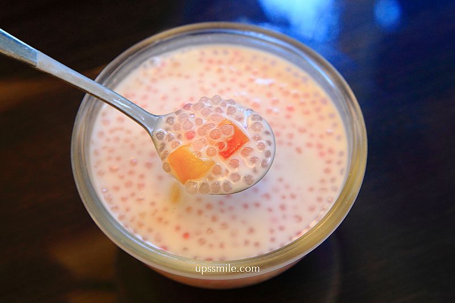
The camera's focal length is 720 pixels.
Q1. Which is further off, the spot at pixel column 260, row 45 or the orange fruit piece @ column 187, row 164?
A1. The spot at pixel column 260, row 45.

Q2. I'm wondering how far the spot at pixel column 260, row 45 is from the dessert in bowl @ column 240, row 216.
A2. 8.6 centimeters.

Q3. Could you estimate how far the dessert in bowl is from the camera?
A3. 28.6 centimeters.

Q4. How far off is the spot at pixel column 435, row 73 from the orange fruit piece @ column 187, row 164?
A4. 14.6 centimeters.

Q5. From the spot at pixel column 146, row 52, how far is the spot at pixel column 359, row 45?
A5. 11.1 centimeters.

